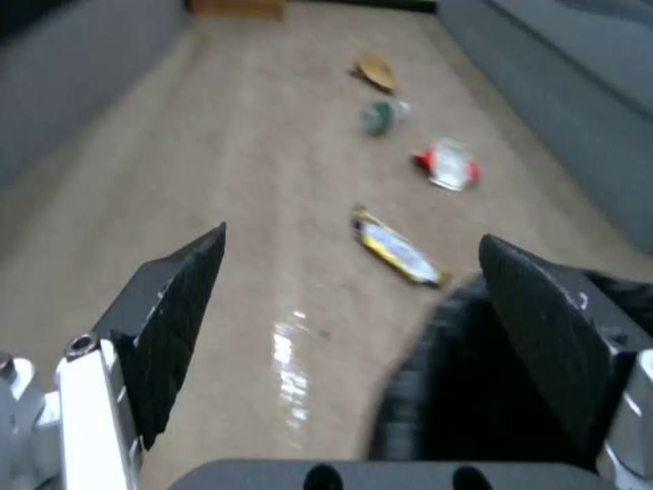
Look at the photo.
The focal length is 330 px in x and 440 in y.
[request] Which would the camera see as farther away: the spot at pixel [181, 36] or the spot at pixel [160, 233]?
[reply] spot at pixel [181, 36]
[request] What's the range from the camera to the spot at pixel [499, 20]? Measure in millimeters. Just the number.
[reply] 1168
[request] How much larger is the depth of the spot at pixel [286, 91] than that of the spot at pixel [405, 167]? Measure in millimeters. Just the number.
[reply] 218
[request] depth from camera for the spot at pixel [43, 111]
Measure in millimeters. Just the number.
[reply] 714
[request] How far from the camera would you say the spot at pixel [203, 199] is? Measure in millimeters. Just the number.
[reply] 690
